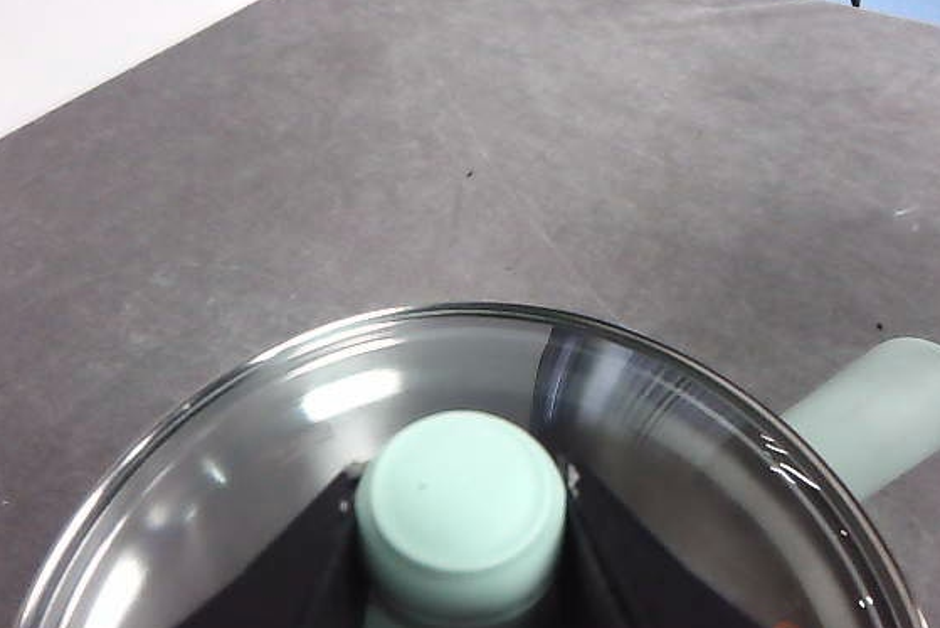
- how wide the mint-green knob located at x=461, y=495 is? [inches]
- 1.1 in.
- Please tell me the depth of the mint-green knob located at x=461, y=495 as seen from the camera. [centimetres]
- 9.9 cm.
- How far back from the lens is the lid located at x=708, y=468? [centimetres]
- 16.0 cm.
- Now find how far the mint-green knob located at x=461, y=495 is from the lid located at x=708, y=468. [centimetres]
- 8.0 cm.
